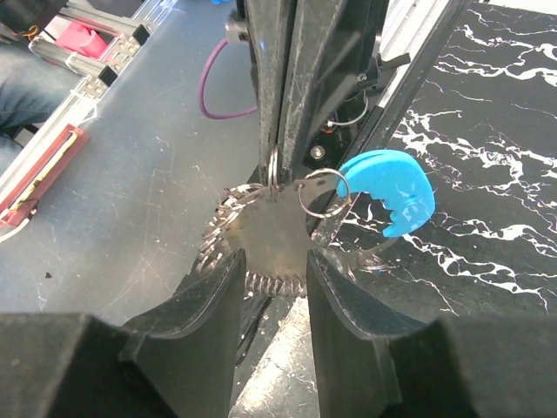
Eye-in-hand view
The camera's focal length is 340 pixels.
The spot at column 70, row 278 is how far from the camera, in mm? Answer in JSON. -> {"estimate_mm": 523}
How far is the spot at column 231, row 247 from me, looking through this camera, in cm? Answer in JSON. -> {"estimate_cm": 14.8}
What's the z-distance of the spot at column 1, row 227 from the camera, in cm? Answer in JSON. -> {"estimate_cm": 60.1}
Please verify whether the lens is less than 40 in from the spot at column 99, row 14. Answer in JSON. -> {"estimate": true}
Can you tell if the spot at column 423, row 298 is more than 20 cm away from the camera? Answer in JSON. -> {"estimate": true}
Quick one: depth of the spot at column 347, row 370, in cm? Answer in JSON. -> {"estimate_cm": 6.5}
